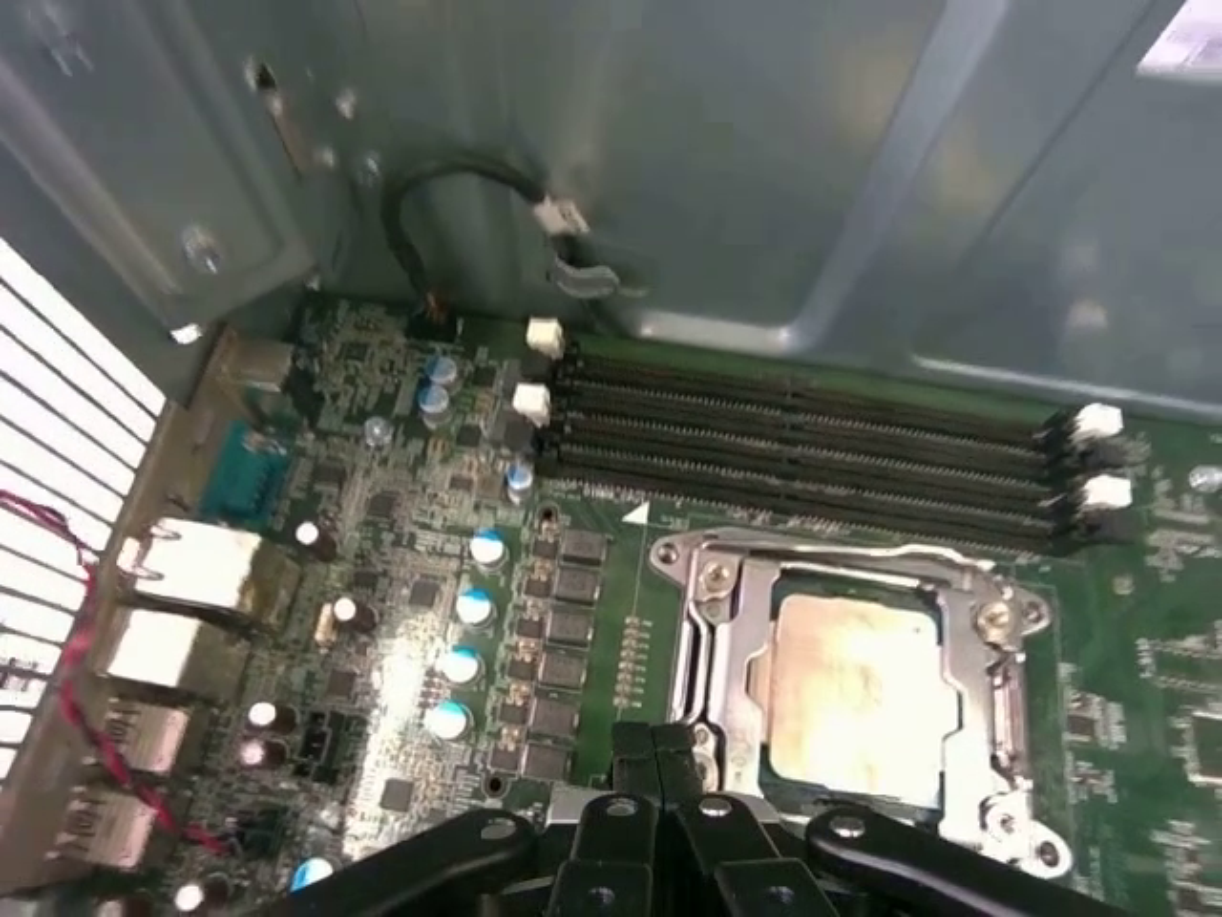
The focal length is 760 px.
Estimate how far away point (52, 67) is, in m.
0.11
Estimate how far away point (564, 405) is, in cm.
19.9
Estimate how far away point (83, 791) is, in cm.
15.4
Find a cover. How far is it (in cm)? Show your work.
Pixel: (850, 661)
Opposite edges: (753, 675), (957, 715)
Apparent size = sqrt((957 - 753)**2 + (715 - 675)**2) = 208 px
True size ~ 4.8 cm
Depth = focal length * true size / apparent size = 760 * 4.8 / 208 = 17.5 cm
